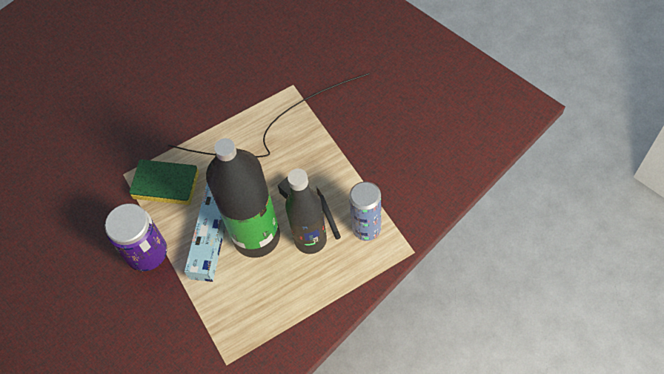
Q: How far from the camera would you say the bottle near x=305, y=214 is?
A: 1.2m
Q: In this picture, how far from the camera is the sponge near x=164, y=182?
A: 1.4m
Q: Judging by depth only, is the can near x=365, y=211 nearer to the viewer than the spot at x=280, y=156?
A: yes
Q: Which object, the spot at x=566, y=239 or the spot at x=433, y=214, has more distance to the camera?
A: the spot at x=566, y=239
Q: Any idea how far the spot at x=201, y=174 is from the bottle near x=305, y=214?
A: 0.3m
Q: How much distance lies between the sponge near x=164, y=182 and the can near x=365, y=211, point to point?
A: 0.4m
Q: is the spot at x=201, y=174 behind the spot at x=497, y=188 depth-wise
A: no
